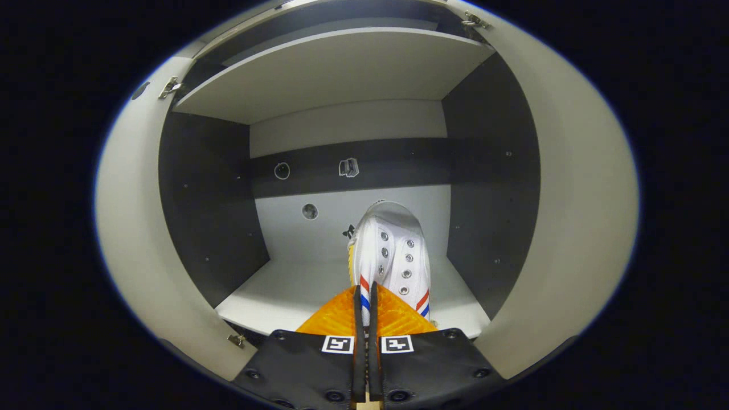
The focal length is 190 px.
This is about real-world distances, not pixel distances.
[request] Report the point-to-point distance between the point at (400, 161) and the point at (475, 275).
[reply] about 11.9 inches
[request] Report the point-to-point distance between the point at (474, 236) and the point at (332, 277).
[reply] about 12.2 inches
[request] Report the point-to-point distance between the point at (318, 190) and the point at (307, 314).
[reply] about 11.6 inches
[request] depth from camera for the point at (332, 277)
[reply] about 14.9 inches
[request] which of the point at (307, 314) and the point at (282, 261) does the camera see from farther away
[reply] the point at (282, 261)
